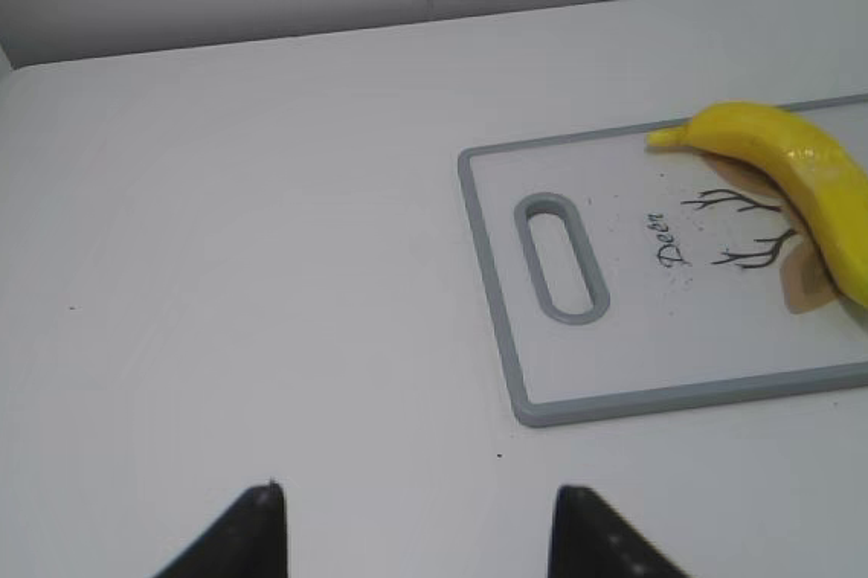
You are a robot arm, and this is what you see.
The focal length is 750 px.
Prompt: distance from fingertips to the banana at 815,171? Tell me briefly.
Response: 415 mm in a straight line.

